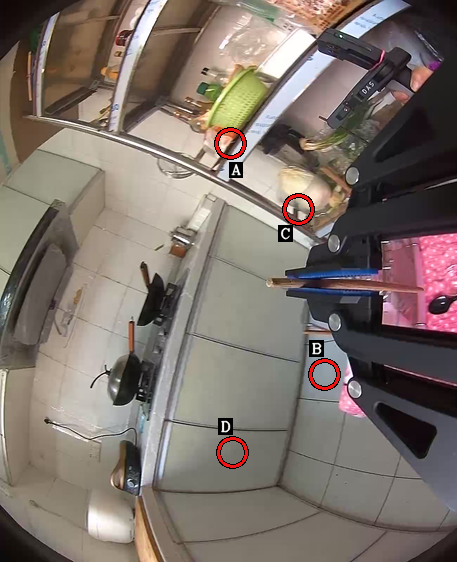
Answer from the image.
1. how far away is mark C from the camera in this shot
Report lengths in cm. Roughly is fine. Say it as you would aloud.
sixty-eight centimetres
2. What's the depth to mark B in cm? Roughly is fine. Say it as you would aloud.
one hundred one centimetres
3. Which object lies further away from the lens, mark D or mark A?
mark D
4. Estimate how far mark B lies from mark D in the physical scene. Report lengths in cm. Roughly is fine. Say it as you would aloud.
sixty-two centimetres
